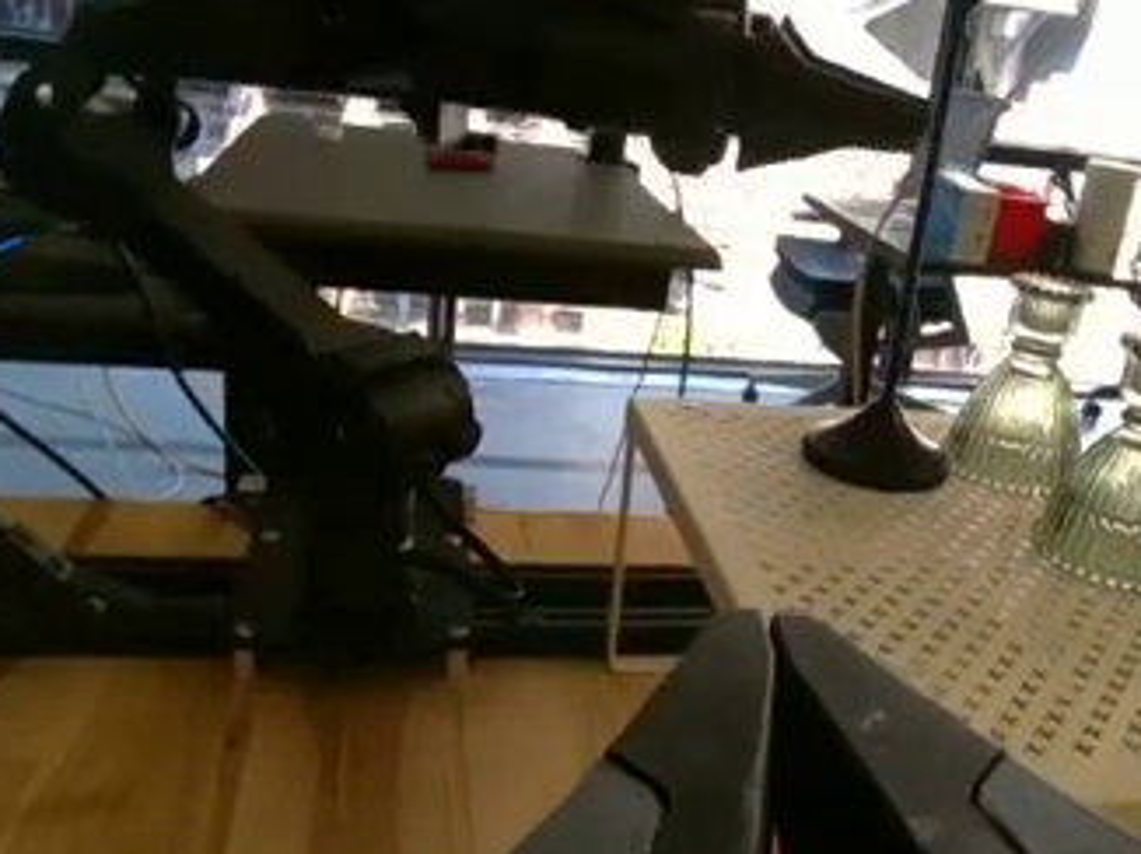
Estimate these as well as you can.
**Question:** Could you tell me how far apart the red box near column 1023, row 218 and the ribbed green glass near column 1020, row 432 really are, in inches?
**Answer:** ~73.0in.

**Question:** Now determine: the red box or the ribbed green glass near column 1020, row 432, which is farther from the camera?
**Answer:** The red box.

